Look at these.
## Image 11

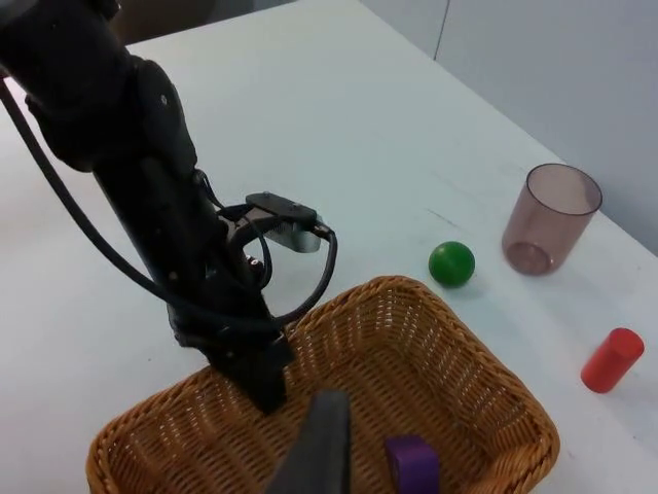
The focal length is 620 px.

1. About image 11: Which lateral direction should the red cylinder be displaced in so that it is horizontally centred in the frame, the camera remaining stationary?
left
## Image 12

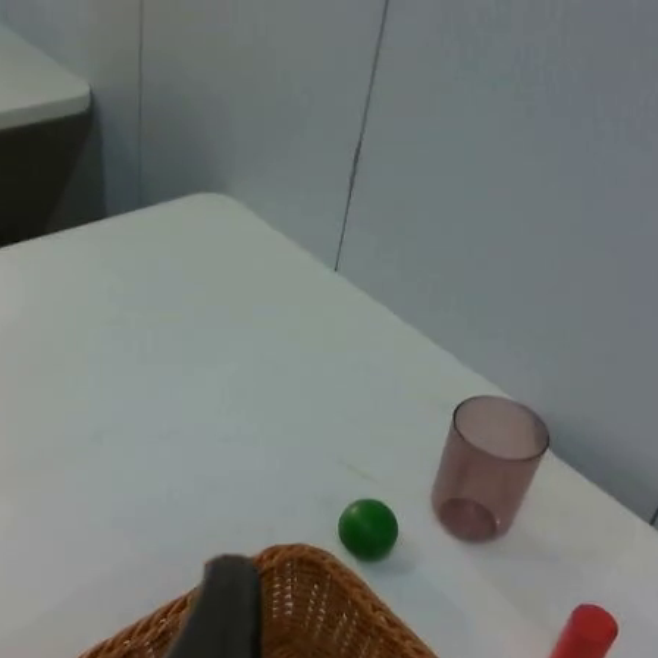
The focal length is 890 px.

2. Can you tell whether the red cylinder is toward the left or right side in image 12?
right
